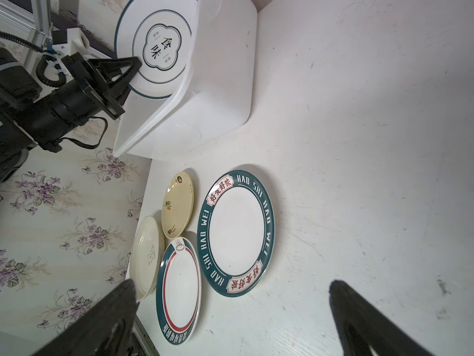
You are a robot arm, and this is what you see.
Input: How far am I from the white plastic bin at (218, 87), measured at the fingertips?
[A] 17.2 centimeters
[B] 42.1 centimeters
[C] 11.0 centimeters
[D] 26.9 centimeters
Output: D
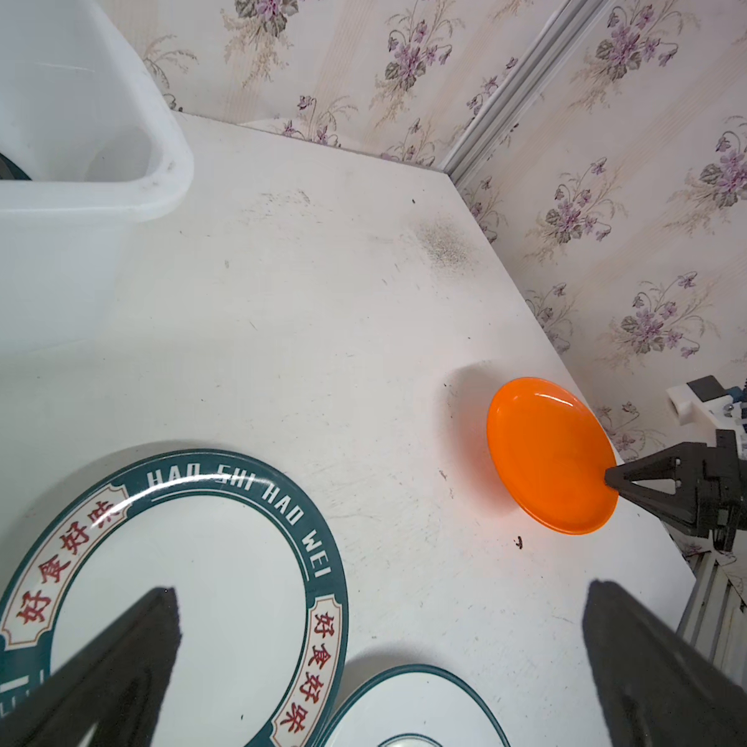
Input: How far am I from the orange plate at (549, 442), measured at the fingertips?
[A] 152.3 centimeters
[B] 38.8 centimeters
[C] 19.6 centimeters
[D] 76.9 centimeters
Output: B
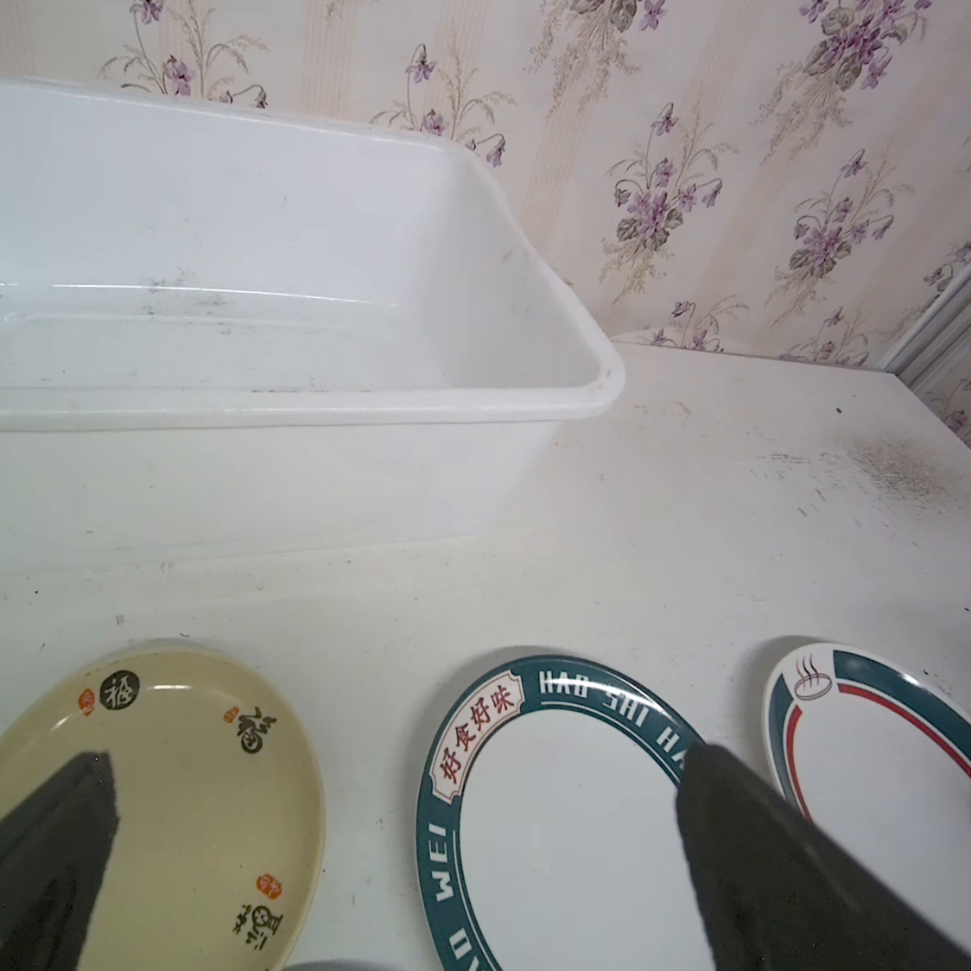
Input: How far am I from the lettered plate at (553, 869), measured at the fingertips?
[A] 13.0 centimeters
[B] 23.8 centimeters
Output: B
